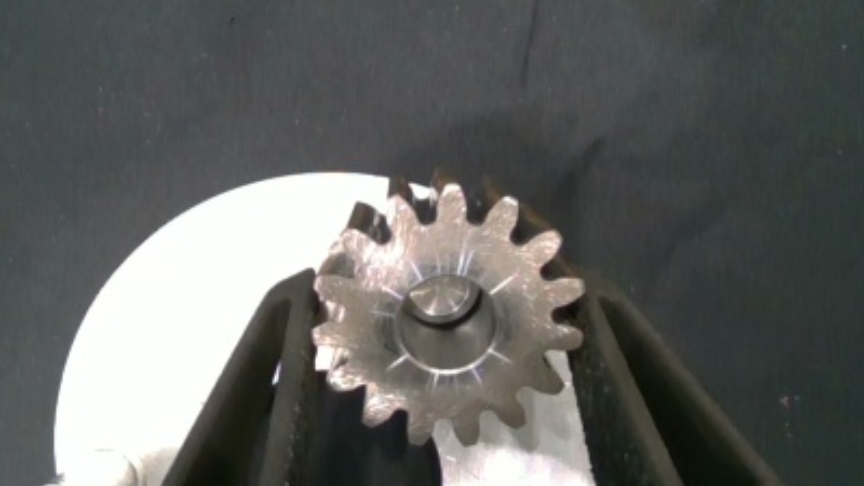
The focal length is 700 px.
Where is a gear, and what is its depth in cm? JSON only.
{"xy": [441, 331], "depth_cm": 11.4}
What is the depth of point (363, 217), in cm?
10.9
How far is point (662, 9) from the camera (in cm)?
14.4
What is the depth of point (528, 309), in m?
0.106
